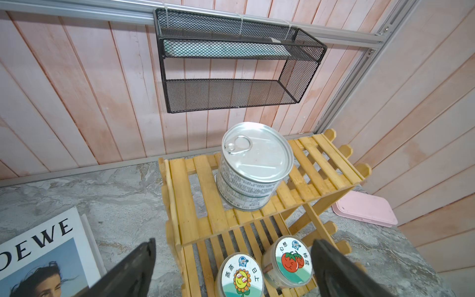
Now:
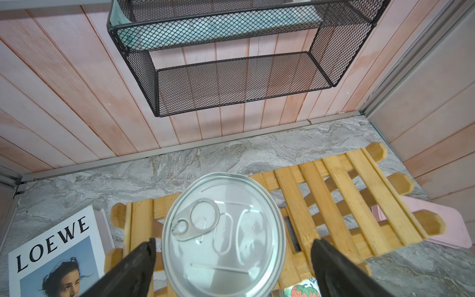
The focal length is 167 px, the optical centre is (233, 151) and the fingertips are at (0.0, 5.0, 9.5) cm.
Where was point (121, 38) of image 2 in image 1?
[164, 46]
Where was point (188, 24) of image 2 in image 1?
[208, 44]
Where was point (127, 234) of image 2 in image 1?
[169, 180]
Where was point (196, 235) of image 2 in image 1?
[241, 148]
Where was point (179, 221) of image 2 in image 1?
[228, 144]
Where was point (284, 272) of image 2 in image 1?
[286, 199]
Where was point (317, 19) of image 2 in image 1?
[285, 54]
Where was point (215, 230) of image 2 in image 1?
[251, 147]
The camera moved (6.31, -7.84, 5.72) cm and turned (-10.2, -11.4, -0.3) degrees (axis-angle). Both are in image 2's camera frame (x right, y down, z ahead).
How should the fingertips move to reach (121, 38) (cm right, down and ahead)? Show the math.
In image 1: (164, 46)
Lens distortion: small
Without the rotation = (164, 46) rotated by (10.2, 11.4, 0.3) degrees = (194, 7)
Parallax in x = 194 - 121 = 73 px
Pixels from centre = 194 - 233 = -39 px
Depth = (focal length · move right - pixels from centre · move ahead) / parallax = (167 · 6.31 - (-39) · 5.72) / 73 = (1053.77 - (-223.08)) / 73 = 1276.85 / 73 = 17.5 cm
Right of the camera ≈ -11.8 cm
Down from the camera ≈ -11.2 cm
From the fingertips = (right, down, depth) - fingertips = (-11.8, -11.2, 17.5) - (0.0, 5.0, 9.5) = (-11.8, -16.2, 8.0) cm
If I closed now, would that point be between the fingertips? no
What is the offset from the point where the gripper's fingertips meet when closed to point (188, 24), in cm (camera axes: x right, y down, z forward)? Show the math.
In image 1: (208, 44)
Lens distortion: small
Without the rotation = (208, 44) rotated by (10.2, 11.4, 0.3) degrees = (241, -2)
Parallax in x = 241 - 188 = 53 px
Pixels from centre = 241 - 233 = 8 px
Depth = (focal length · move right - pixels from centre · move ahead) / parallax = (167 · 6.31 - 8 · 5.72) / 53 = (1053.77 - 45.76) / 53 = 1008.01 / 53 = 19.0 cm
Right of the camera ≈ -5.1 cm
Down from the camera ≈ -13.7 cm
From the fingertips = (right, down, depth) - fingertips = (-5.1, -13.7, 19.0) - (0.0, 5.0, 9.5) = (-5.1, -18.7, 9.5) cm
If I closed now, would that point be between the fingertips? no
